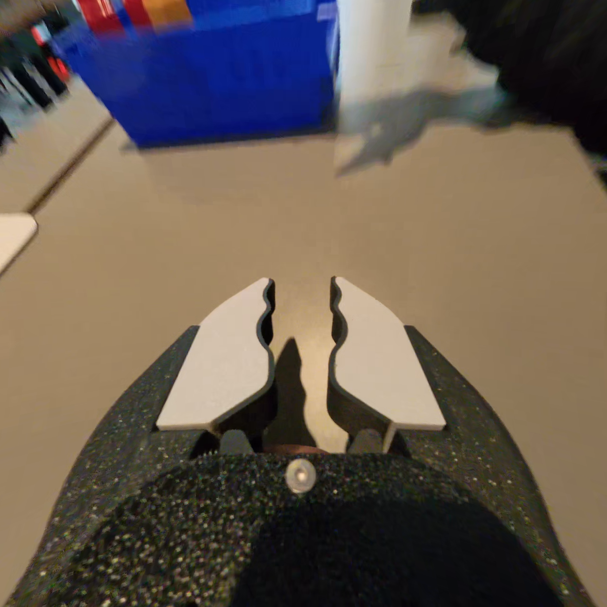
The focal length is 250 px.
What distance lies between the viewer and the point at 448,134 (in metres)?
0.276

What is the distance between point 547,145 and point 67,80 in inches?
166.46

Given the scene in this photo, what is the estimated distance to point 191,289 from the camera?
220mm

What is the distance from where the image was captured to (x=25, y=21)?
4.195 feet

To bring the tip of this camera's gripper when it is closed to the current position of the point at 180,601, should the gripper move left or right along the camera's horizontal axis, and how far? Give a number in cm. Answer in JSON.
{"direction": "left", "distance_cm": 1.7}

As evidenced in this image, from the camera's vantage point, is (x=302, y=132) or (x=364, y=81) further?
(x=364, y=81)

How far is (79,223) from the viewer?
28.7cm

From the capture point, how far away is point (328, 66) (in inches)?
10.38

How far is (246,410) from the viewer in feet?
0.219

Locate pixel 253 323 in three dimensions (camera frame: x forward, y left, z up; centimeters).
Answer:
(9.5, 1.9, -0.7)

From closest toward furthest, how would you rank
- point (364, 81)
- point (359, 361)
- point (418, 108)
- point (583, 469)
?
1. point (359, 361)
2. point (583, 469)
3. point (418, 108)
4. point (364, 81)

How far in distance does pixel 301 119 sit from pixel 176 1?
157mm

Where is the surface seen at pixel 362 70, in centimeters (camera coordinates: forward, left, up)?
(37.7, -8.8, 34.6)

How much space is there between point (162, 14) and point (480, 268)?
39.1 cm

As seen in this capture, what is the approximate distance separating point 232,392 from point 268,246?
0.589ft

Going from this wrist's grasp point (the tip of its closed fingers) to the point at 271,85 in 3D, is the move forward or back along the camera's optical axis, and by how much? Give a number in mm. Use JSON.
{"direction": "forward", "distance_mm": 137}

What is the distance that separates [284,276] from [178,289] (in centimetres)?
9.3

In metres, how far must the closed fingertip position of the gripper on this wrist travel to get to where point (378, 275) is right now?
0.084

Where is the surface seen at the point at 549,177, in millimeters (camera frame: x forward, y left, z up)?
(227, -219, 113)

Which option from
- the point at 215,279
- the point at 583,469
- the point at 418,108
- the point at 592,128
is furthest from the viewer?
the point at 418,108

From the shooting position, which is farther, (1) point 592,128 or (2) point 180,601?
(1) point 592,128

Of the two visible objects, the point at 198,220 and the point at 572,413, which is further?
the point at 198,220

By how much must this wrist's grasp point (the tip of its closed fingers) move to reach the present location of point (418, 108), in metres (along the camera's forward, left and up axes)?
(0.165, -0.140, 0.227)

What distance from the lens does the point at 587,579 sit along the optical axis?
0.111 metres

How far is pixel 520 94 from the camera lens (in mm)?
265

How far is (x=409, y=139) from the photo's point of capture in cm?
28.1

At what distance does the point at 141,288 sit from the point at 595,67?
432 millimetres
